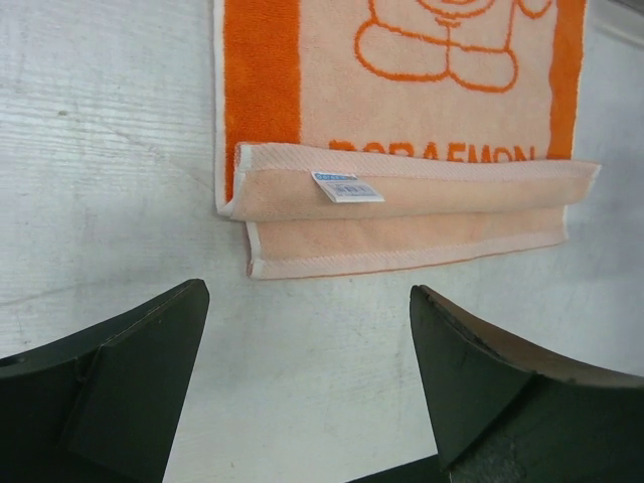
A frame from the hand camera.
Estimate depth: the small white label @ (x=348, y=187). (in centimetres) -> Its depth is about 24.9 centimetres.
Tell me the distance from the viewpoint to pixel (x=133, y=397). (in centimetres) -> That's 9.3 centimetres.
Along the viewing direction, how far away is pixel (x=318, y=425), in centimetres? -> Roughly 30.9 centimetres.
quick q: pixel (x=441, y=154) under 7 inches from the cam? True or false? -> False.
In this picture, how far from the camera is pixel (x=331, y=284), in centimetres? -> Estimated at 29.7 centimetres.
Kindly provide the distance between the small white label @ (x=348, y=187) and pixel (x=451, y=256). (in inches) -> Approximately 5.8 inches.
